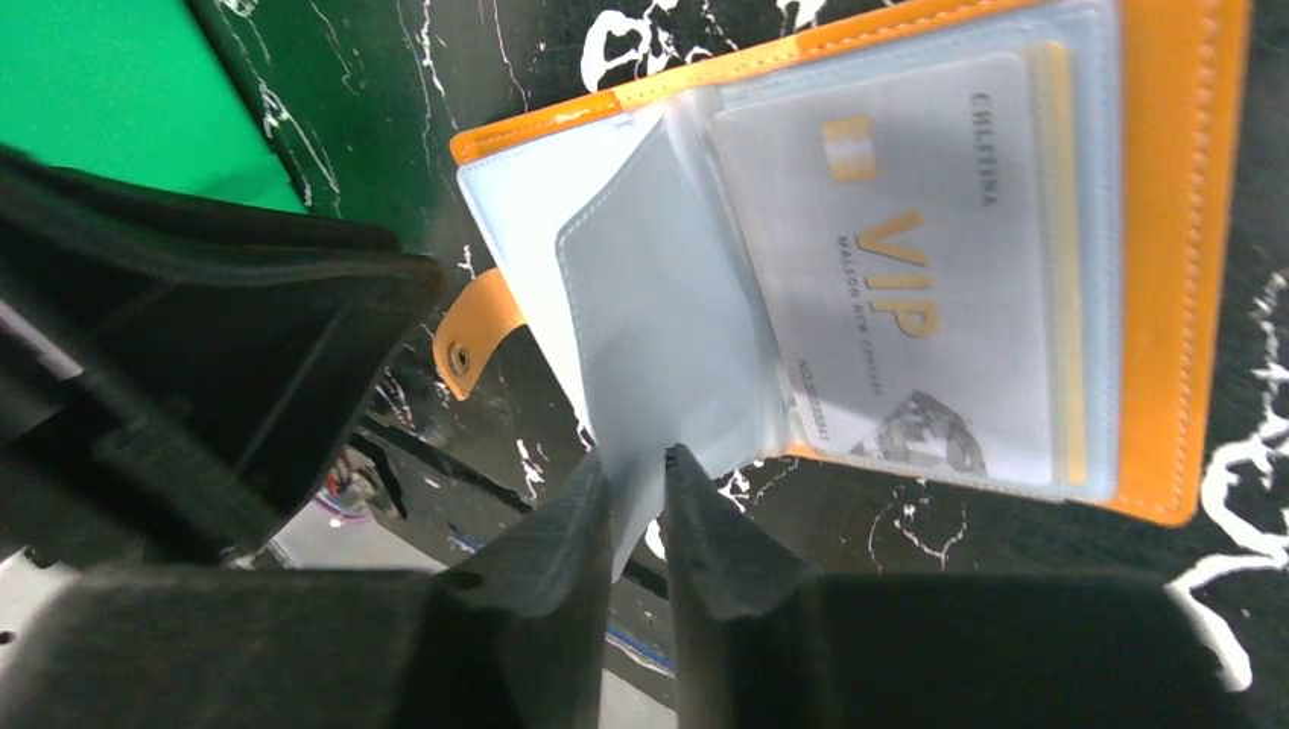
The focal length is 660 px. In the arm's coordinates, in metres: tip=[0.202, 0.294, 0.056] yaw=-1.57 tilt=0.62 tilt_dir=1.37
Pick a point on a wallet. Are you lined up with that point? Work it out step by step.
Wallet: at (856, 239)
Spot straight below the gripper: (706, 376)
Gap right in the picture ≈ 0.028 m
Gap up in the picture ≈ 0.050 m
Picture right, in the arm's axes = (cos(yaw), sin(yaw)) = (cos(-1.57), sin(-1.57)) = (0.001, -1.000)
Picture up, in the arm's axes = (-sin(yaw), cos(yaw)) = (1.000, 0.001)
Move = gap right × picture right + gap up × picture up = 0.028 × (0.001, -1.000) + 0.050 × (1.000, 0.001) = (0.050, -0.028) m
Goal = tip + move = (0.202, 0.294) + (0.050, -0.028) = (0.252, 0.266) m
Distance to move = √(0.050² + (-0.028)²) = 0.057 m
Lined up (within 0.02 m)? 0.057 ≥ 0.02, so no
